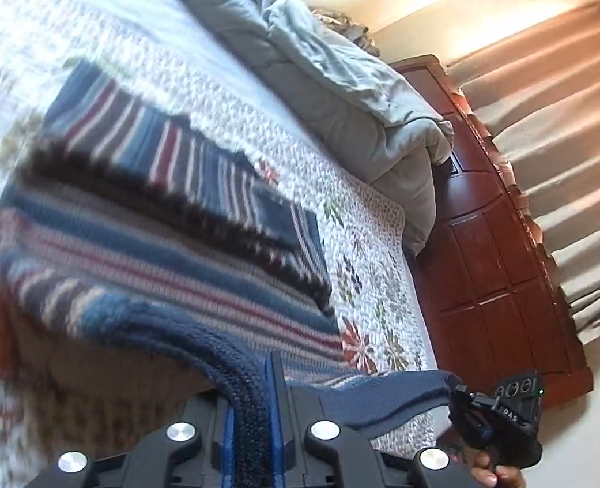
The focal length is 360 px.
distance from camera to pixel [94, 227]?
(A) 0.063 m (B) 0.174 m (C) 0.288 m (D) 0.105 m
(C)
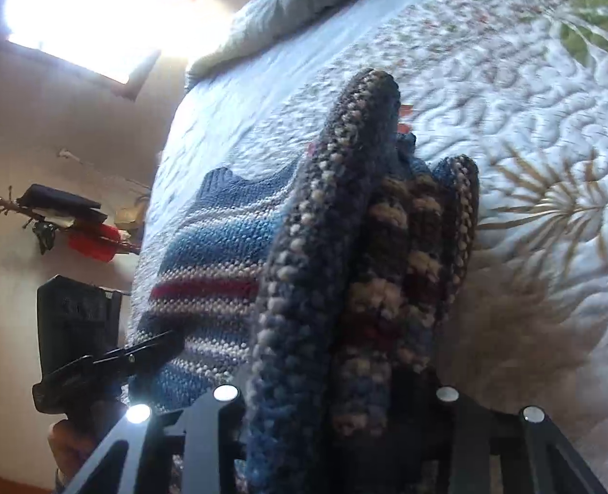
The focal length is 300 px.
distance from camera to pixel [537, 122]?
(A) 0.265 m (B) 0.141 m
(B)
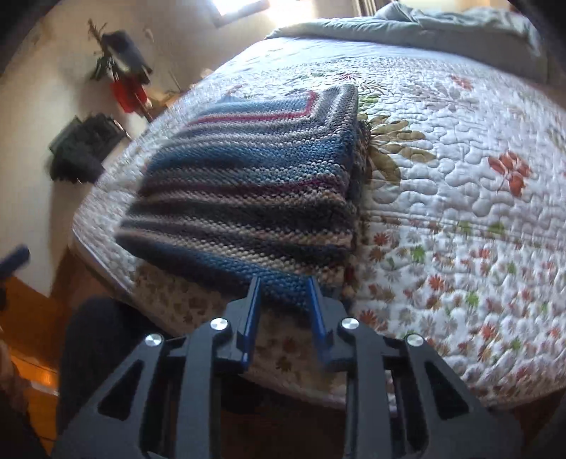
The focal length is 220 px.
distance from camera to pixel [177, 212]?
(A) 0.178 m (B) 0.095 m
(A)
